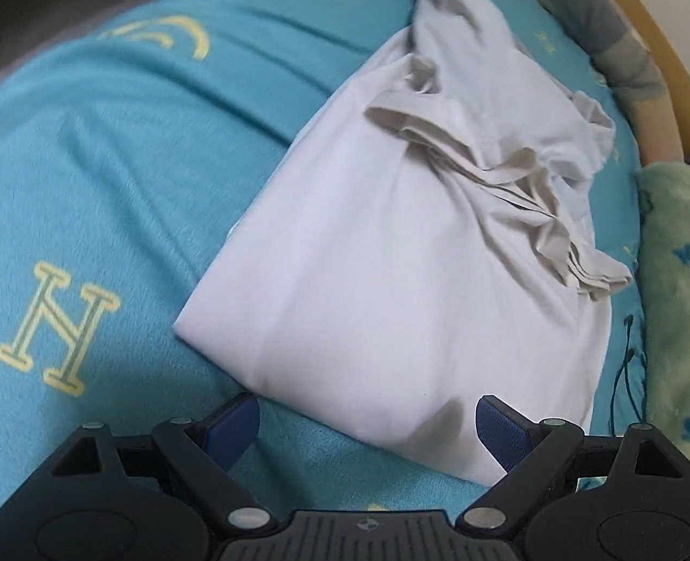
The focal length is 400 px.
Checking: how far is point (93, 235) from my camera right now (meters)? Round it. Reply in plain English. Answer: The estimated depth of point (93, 235) from the camera is 0.14 meters.
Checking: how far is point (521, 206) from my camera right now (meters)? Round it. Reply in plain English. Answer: The estimated depth of point (521, 206) from the camera is 0.23 meters.
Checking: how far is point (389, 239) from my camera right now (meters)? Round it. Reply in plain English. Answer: The estimated depth of point (389, 239) from the camera is 0.19 meters.
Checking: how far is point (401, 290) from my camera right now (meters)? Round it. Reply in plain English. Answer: The estimated depth of point (401, 290) from the camera is 0.18 meters.
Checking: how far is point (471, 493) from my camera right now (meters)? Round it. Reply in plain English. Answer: The estimated depth of point (471, 493) from the camera is 0.19 meters.
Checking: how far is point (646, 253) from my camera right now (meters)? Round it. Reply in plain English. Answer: The estimated depth of point (646, 253) from the camera is 0.46 meters.
